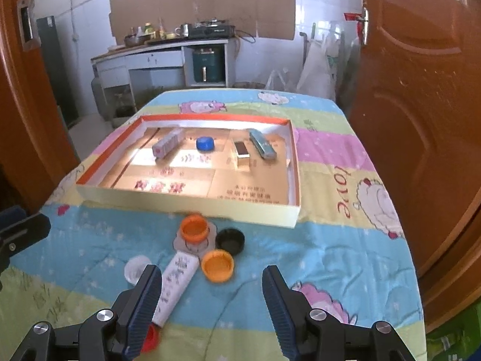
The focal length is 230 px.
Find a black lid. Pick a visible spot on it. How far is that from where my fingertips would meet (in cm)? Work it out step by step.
Where the fingertips would meet: at (215, 273), depth ≈ 12.9 cm
Black lid: at (229, 240), depth ≈ 23.5 cm
Forward = object depth - fingertip depth = 23.5 - 12.9 = 10.6 cm
Right of the fingertips ≈ 1.5 cm
Down from the fingertips ≈ -0.6 cm
Total distance = √(forward² + right² + down²) = √(10.6² + 1.5² + (-0.6)²) = 10.7 cm
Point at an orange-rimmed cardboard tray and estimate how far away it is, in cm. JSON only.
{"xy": [260, 191], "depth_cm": 29.4}
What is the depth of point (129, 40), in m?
1.447
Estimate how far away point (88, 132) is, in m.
2.071
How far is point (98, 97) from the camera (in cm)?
198.2
